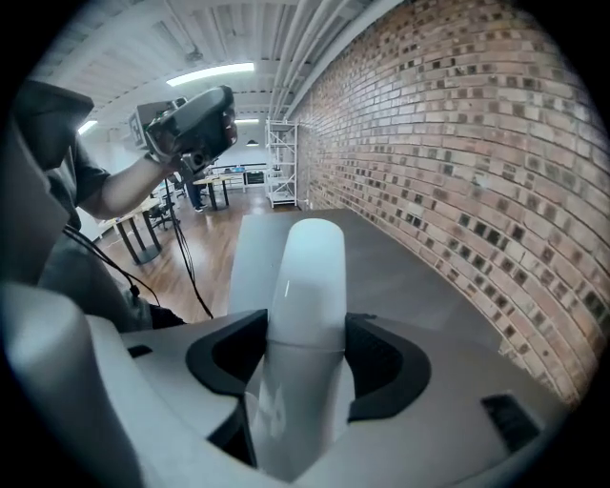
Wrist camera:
* **the spot at pixel (304, 113) ↔ the spot at pixel (422, 215) distance (m):** 2.7
* **measured depth of the spot at pixel (253, 168) (m):** 5.1
* **estimated depth of the spot at pixel (422, 215) (m):** 0.6
* **the spot at pixel (201, 272) distance from viewpoint (m):** 1.4
